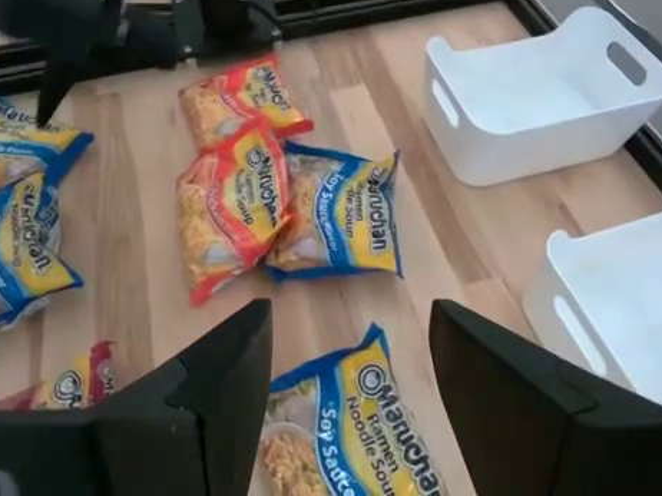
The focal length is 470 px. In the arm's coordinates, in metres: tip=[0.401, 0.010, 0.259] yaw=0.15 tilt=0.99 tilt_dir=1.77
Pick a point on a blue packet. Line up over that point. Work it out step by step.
Blue packet: pixel (338, 439)
Where the gripper would land: (353, 476)
Error right in the image ≈ -0.008 m
Error up in the image ≈ 0.022 m
Image right, in the arm's axes = (cos(yaw), sin(yaw)) = (cos(0.15), sin(0.15)) = (0.989, 0.149)
Image up, in the arm's axes = (-sin(yaw), cos(yaw)) = (-0.149, 0.989)
Move = error right · image right + error up · image up = -0.008 · (0.989, 0.149) + 0.022 · (-0.149, 0.989) = (-0.011, 0.021) m
Goal = tip + move = (0.401, 0.010) + (-0.011, 0.021) = (0.390, 0.031) m
Length of the move = √((-0.011)² + 0.021²) = 0.024 m
Lined up before the move (within 0.02 m)? 0.024 ≥ 0.02, so no
